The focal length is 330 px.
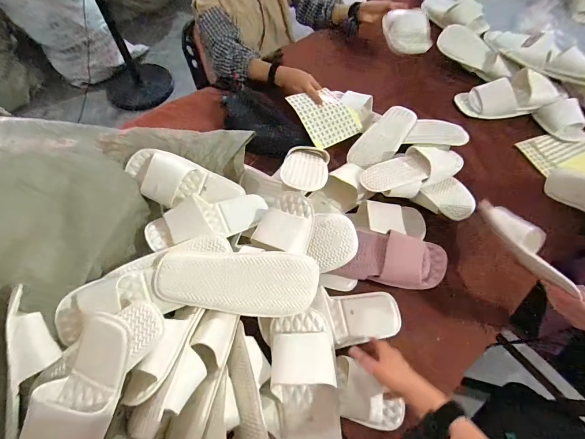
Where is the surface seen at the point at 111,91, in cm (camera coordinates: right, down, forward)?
(-111.4, -78.8, 203.7)

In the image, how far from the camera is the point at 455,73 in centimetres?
102.8

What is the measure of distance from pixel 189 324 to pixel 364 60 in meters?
0.981

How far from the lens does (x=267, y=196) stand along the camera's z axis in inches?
28.82

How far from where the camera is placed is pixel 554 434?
2.789ft

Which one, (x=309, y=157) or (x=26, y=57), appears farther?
(x=26, y=57)

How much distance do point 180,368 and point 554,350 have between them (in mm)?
898

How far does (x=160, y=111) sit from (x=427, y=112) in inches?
31.53

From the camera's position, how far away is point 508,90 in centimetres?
91.3

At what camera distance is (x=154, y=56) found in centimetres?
245.3

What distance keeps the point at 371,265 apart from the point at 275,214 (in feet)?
0.704

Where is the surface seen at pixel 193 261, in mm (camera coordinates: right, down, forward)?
(-175, 75, 586)

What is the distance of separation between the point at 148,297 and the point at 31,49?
218.6 centimetres

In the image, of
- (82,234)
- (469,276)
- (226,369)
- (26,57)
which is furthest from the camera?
(26,57)

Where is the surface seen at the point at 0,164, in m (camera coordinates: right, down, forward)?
(-0.463, -0.086, 0.525)

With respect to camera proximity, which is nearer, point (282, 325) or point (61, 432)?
point (61, 432)

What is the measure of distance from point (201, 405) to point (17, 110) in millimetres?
2228

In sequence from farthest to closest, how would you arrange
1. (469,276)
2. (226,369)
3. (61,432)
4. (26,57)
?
(26,57)
(469,276)
(226,369)
(61,432)

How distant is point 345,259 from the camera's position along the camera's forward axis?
62.1 centimetres

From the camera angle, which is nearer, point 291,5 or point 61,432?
point 61,432

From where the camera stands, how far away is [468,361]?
609mm

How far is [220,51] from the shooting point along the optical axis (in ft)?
3.266

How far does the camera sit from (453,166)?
0.762 meters
